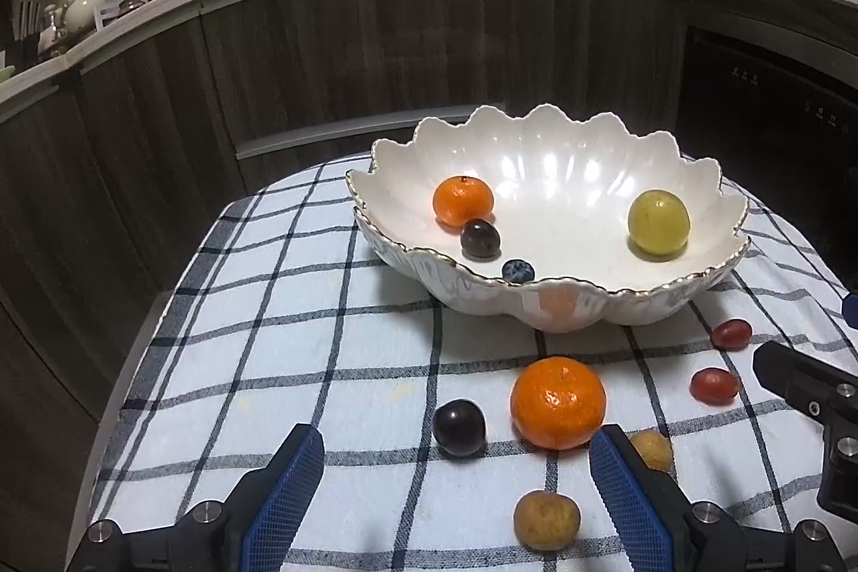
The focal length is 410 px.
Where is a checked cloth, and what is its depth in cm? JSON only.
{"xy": [341, 334], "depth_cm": 25.0}
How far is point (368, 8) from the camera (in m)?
0.59
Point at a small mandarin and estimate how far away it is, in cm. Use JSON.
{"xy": [463, 201], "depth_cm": 29.6}
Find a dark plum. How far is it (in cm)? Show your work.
Position in the image: (480, 238)
Edge pixels: (479, 219), (481, 260)
Size in the image = sqrt((481 - 479)**2 + (260 - 219)**2) = 41 px
Real size ~ 2.9 cm
Distance = focal length * real size / size in the image = 410 * 2.9 / 41 = 29.0 cm
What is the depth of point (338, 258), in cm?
30.6
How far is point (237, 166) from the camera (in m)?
0.76
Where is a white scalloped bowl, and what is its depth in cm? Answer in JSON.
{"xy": [549, 186], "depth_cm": 36.1}
